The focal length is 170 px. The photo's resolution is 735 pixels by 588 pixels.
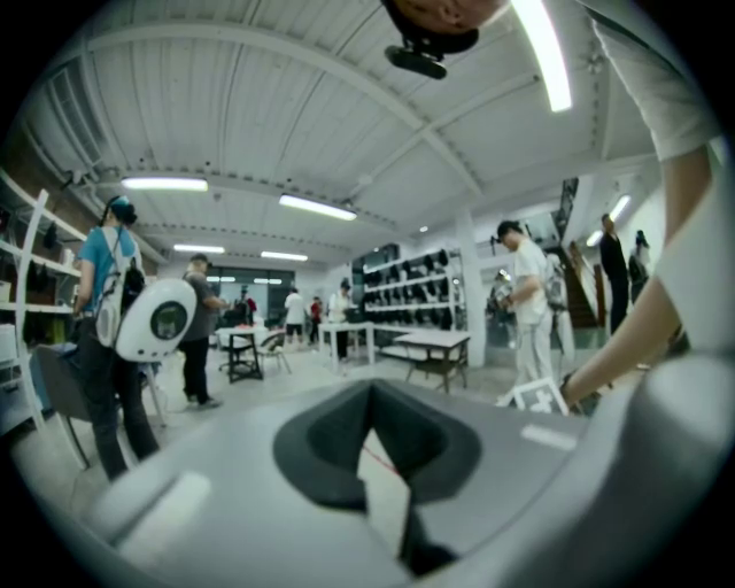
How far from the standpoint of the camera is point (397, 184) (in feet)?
7.826

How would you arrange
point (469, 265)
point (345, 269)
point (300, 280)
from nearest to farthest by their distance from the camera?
point (469, 265), point (300, 280), point (345, 269)

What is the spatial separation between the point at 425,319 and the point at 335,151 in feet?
8.726

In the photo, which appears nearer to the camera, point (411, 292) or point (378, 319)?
point (411, 292)

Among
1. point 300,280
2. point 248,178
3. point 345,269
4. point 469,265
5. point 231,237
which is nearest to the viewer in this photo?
point 248,178

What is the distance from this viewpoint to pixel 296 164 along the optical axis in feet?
6.019

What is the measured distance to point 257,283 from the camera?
4.753m

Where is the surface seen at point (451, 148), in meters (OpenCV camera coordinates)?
(1.014, -1.731, 1.602)

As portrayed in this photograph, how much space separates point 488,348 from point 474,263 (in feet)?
6.193

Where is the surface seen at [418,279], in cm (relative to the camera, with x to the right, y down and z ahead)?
(79.0, -19.7, 260.7)

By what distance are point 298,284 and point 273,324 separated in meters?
1.495

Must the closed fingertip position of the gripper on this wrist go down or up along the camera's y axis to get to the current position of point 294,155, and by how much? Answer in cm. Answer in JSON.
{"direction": "up", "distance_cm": 171.6}

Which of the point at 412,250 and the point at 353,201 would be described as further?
the point at 412,250

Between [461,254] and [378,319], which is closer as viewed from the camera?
[461,254]

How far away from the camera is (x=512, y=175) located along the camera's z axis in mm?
1820

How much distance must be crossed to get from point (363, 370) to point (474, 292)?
2.151 metres

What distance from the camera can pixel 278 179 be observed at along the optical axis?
2.041 metres

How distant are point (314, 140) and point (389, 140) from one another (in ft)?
2.799

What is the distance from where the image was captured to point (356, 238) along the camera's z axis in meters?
4.379

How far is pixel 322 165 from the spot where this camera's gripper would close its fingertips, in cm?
256.0

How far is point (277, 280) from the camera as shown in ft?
16.639

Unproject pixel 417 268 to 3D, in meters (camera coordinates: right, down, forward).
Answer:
(0.868, -0.422, 2.922)

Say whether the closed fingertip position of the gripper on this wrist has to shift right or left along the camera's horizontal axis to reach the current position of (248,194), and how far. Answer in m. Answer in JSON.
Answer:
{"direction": "left", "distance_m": 1.704}

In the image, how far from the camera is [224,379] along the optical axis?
196.5 cm

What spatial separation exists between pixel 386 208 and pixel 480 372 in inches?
123.96

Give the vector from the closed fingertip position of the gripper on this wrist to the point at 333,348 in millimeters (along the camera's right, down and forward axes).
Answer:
(-520, 798, 2411)

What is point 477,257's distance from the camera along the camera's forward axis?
95.46 inches
